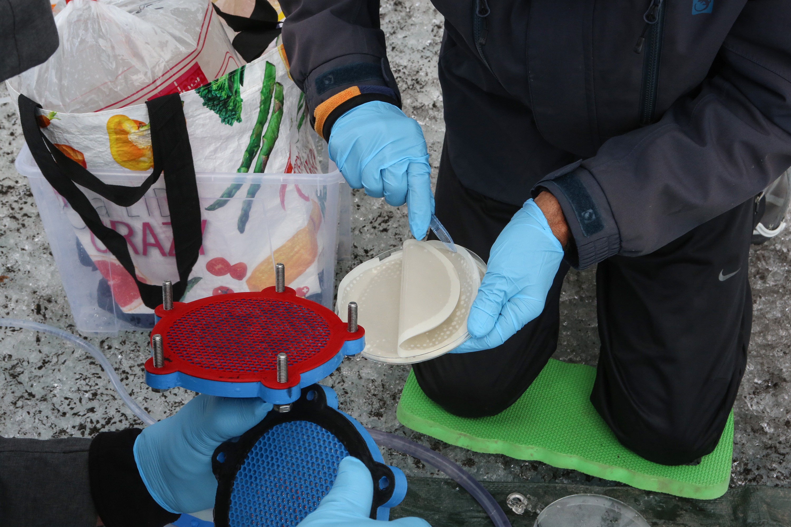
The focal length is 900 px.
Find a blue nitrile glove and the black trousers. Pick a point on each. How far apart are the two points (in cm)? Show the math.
Blue nitrile glove: at (514, 279), depth: about 96.5 cm
Black trousers: at (637, 333), depth: about 116.7 cm
Difference in the image plane: about 19.9 cm
Depth difference = 116.7 - 96.5 = 20.2 cm
Total distance = sqrt(difference in the image plane^2 + depth difference^2) = sqrt(19.9^2 + 20.2^2) = 28.4 cm
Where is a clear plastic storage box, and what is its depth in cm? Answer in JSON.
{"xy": [225, 248], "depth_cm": 121.7}
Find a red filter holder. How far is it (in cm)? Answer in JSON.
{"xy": [250, 345], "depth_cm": 85.6}
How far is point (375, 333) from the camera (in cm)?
102.0
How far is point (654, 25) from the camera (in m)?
0.93
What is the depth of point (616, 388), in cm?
119.4
